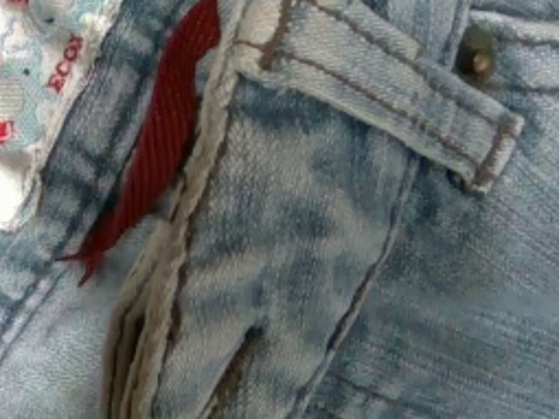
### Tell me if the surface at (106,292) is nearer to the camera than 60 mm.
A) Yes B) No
B) No

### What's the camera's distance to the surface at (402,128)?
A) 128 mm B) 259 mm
A) 128 mm

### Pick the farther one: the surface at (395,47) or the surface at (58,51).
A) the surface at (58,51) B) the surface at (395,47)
B) the surface at (395,47)

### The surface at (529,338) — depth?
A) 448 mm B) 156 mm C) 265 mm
B) 156 mm

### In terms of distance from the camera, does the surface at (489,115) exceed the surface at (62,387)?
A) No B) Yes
B) Yes

